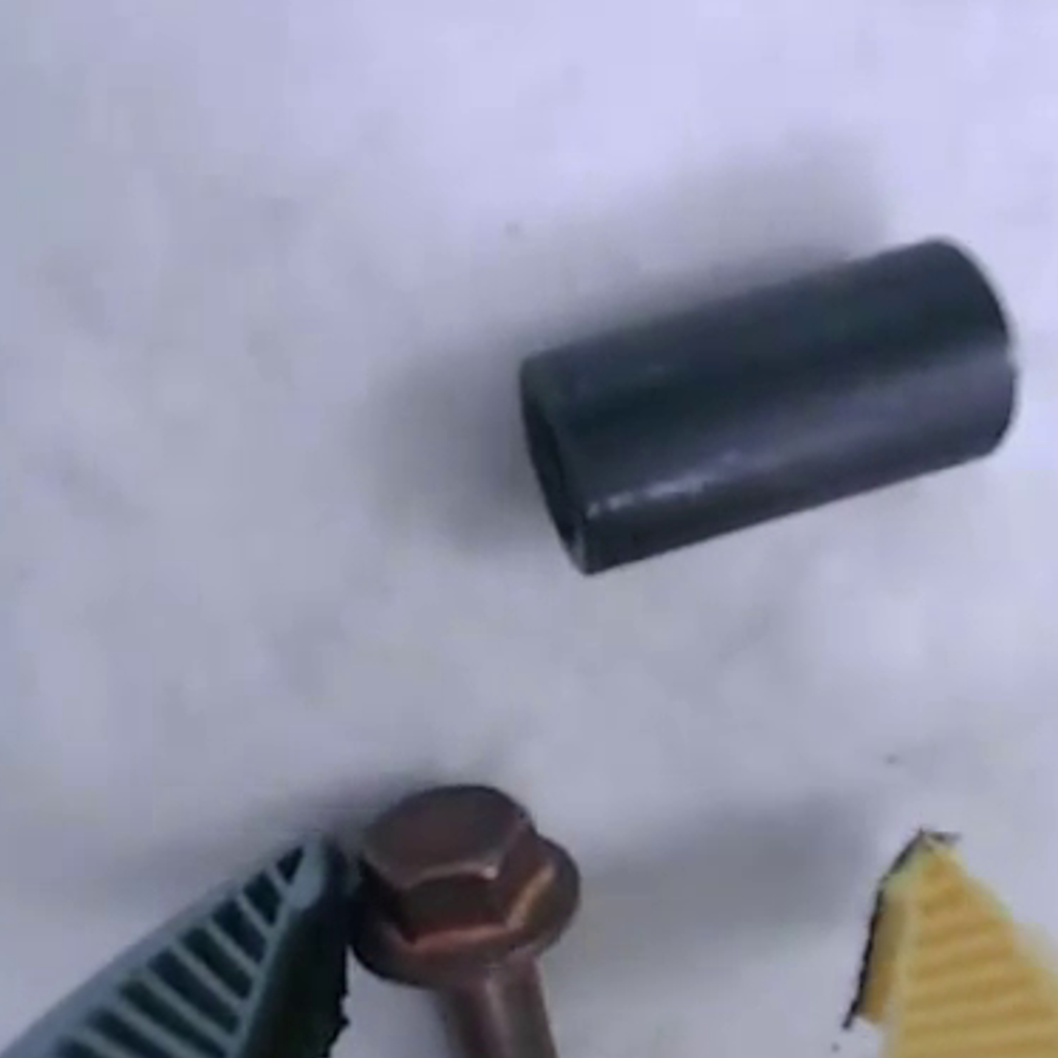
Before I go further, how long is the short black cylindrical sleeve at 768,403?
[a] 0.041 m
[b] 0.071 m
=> [a]
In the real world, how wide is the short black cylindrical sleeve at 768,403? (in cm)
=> 1.9 cm
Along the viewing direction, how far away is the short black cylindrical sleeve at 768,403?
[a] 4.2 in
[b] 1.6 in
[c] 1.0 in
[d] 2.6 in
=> [a]
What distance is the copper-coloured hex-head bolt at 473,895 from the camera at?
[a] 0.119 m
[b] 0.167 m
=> [a]
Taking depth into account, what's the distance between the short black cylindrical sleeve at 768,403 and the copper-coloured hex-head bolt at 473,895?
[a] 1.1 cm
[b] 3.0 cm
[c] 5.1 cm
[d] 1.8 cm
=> [c]
